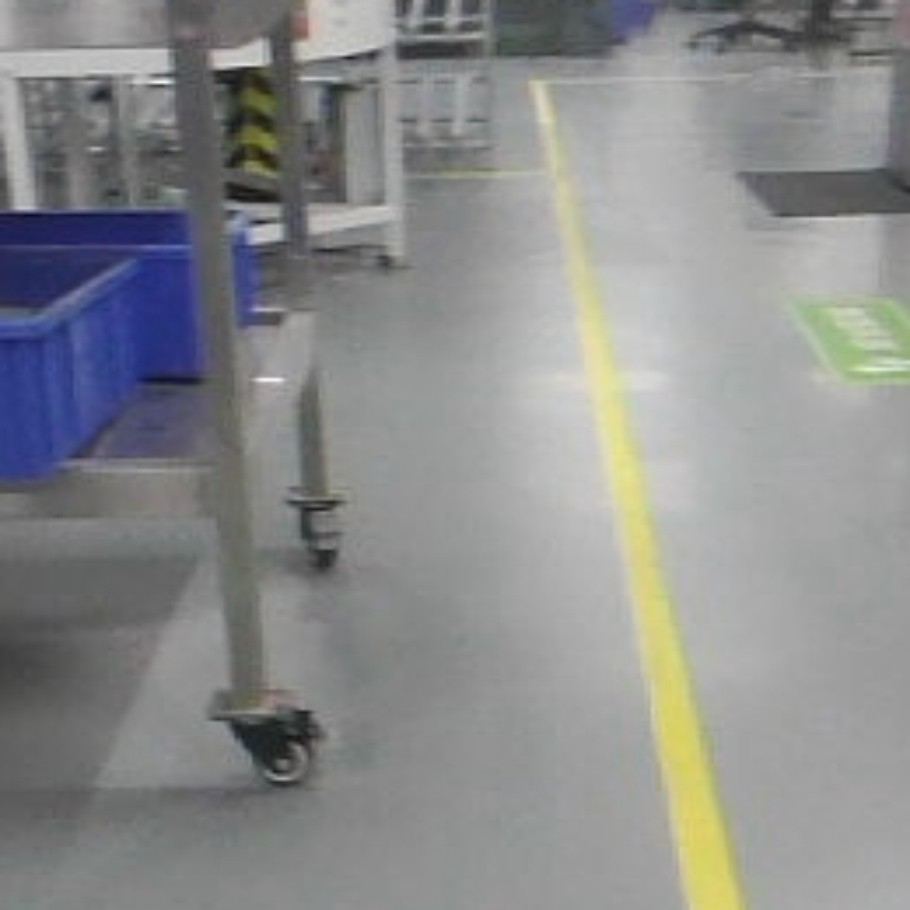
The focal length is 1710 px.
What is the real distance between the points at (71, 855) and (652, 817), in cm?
65.8
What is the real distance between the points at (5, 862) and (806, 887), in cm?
88.3
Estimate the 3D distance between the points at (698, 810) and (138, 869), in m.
0.64
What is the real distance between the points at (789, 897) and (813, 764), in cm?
31.3
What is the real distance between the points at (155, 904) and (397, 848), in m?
0.30
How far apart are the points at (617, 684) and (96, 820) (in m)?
0.75
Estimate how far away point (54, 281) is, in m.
2.12
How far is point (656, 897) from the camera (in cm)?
179.8
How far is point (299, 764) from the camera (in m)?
2.02
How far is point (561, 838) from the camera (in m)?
1.95
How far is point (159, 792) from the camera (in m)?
2.04
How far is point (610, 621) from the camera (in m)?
2.46
